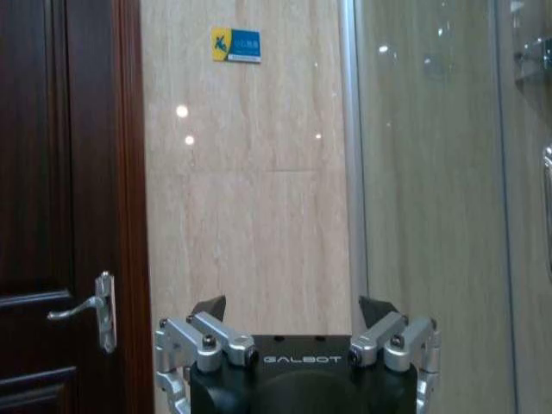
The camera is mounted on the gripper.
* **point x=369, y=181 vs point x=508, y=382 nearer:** point x=508, y=382
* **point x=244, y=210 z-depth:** 67.5 cm
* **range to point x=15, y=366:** 64.4 cm
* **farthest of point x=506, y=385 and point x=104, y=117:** point x=104, y=117
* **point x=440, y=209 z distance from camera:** 54.6 cm
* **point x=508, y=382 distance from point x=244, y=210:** 53.4 cm
